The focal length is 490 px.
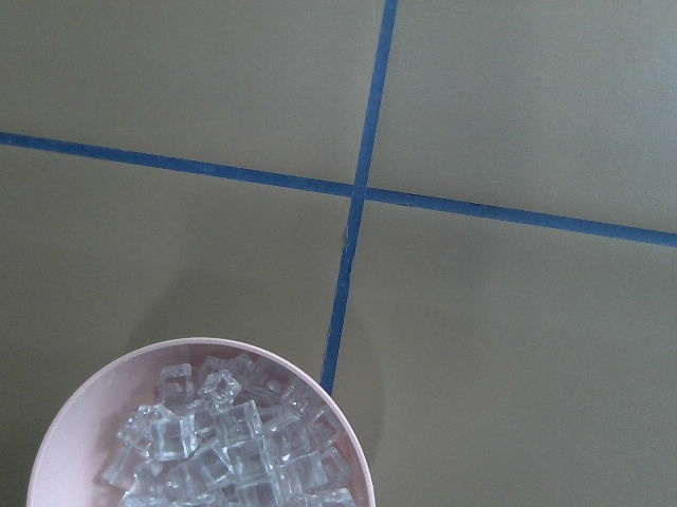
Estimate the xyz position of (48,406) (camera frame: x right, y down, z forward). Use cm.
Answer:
(-23.1, 12.2, 38.6)

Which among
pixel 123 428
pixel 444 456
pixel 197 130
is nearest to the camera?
pixel 123 428

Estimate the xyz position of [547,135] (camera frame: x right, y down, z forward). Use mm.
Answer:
(162, -91, 383)

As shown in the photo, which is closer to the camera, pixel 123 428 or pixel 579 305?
pixel 123 428

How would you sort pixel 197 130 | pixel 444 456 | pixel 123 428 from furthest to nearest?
pixel 197 130 > pixel 444 456 > pixel 123 428

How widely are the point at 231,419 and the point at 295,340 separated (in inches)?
3.30

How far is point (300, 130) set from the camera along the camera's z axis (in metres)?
0.39

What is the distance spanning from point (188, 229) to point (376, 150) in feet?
0.53

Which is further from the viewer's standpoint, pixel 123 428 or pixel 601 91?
pixel 601 91

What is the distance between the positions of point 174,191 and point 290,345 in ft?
0.51

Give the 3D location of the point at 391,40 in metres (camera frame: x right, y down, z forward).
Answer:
(0.042, -0.171, 0.395)

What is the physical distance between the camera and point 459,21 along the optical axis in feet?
1.29

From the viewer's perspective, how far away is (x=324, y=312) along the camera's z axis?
0.38 metres

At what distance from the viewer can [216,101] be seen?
398 mm

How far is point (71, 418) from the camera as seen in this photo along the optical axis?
29.4cm

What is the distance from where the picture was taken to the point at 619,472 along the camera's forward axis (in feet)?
1.19

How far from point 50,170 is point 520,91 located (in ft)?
1.26

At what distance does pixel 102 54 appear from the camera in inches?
15.96

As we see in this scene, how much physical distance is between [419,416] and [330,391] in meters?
0.07

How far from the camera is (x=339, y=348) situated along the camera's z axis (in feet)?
1.24

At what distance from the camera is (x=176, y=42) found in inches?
15.87
